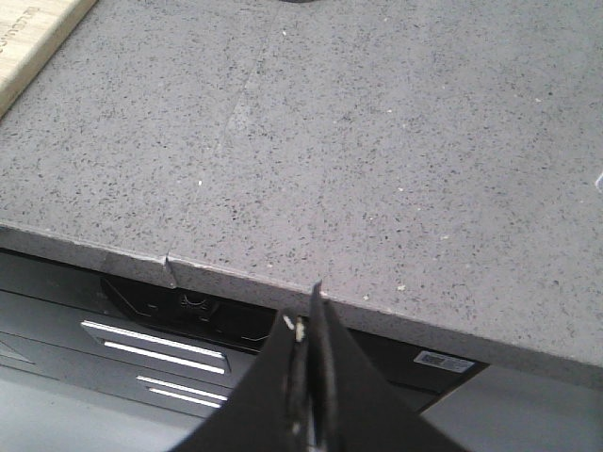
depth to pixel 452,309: 26.8 cm
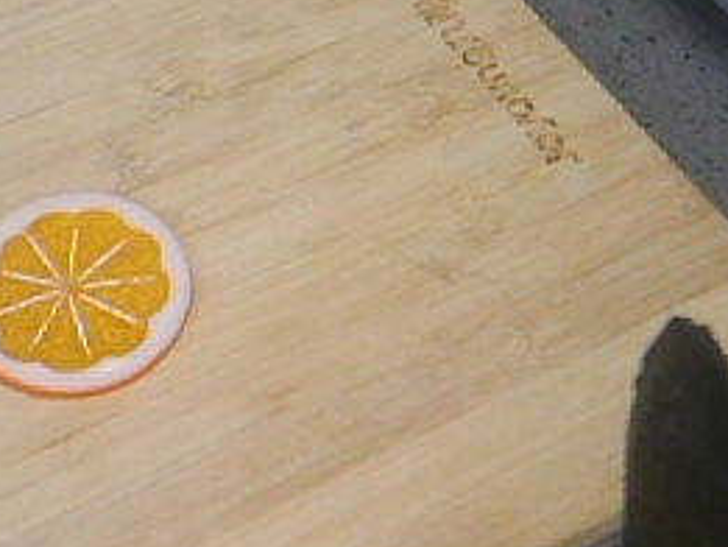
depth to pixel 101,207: 34.3 cm
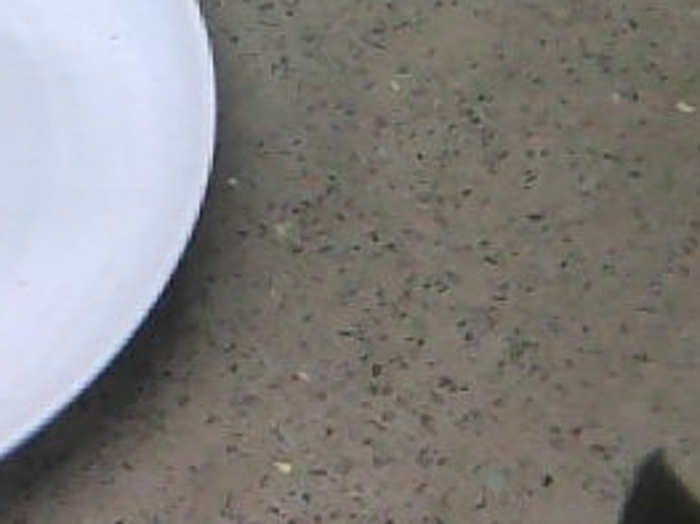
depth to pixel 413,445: 27.8 cm
